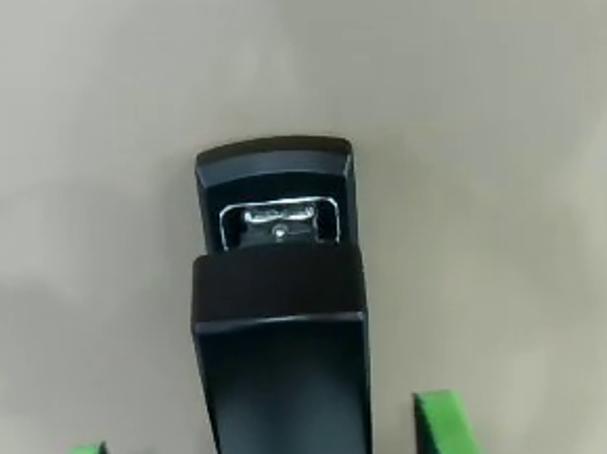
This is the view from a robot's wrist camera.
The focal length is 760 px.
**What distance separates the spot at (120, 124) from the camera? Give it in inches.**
The spot at (120, 124) sits about 6.1 in away.

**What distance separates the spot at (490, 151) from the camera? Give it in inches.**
The spot at (490, 151) sits about 6.3 in away.

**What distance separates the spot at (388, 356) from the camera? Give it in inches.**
The spot at (388, 356) sits about 7.1 in away.

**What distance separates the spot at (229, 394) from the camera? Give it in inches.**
The spot at (229, 394) sits about 4.7 in away.

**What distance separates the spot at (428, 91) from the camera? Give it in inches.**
The spot at (428, 91) sits about 6.0 in away.

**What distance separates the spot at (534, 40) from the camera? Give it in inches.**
The spot at (534, 40) sits about 5.9 in away.

